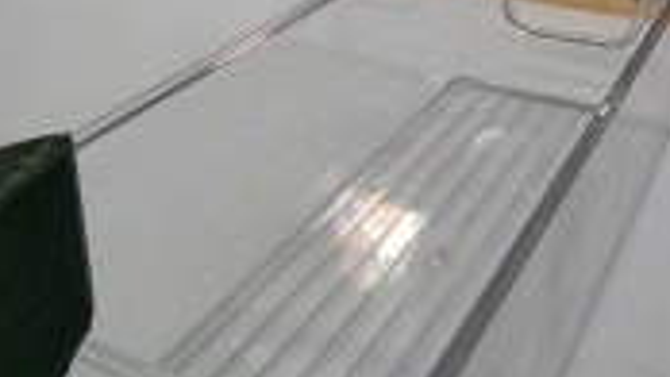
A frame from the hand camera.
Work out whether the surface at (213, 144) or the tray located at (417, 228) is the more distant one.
Between the surface at (213, 144) and the tray located at (417, 228), the object deeper in the scene is the tray located at (417, 228).
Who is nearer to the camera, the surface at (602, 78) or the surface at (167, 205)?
The nearer to the camera, of the surface at (602, 78) and the surface at (167, 205), is the surface at (167, 205).
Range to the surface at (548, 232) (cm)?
In camera coordinates, the surface at (548, 232) has a depth of 14.9 cm.
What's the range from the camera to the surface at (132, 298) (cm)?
In this image, the depth of the surface at (132, 298) is roughly 20.9 cm.
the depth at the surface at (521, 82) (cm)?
The depth of the surface at (521, 82) is 34.4 cm.
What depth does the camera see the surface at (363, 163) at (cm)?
The picture puts the surface at (363, 163) at a depth of 30.1 cm.
